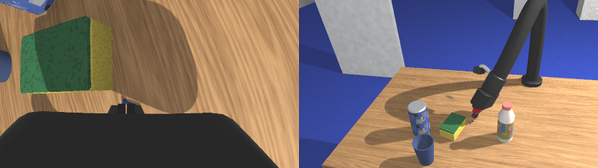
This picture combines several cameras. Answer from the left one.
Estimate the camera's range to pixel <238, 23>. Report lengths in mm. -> 152 mm.
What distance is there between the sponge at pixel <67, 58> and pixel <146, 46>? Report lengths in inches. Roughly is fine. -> 3 in.
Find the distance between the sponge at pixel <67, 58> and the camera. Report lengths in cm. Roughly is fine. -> 16 cm.
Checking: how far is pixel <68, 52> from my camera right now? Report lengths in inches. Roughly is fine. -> 6 in.
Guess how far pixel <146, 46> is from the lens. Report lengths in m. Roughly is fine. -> 0.18 m.
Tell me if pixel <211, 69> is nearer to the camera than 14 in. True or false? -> True.
